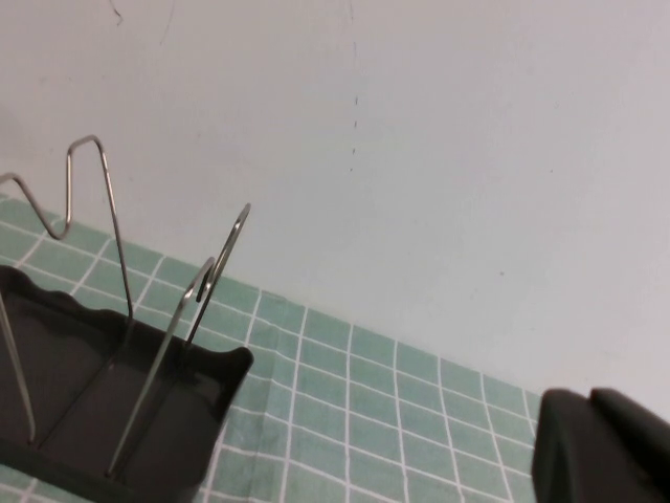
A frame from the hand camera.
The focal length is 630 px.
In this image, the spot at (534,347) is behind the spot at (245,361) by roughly 15.5 cm.
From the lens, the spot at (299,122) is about 53.6 cm away.
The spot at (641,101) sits 50.0 cm from the camera.
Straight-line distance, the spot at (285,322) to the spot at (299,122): 17.9 cm.
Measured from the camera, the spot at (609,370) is 62.7 cm away.
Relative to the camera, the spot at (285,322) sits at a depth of 58.1 cm.
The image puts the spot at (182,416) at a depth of 43.9 cm.
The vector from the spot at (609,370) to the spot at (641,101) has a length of 26.6 cm.
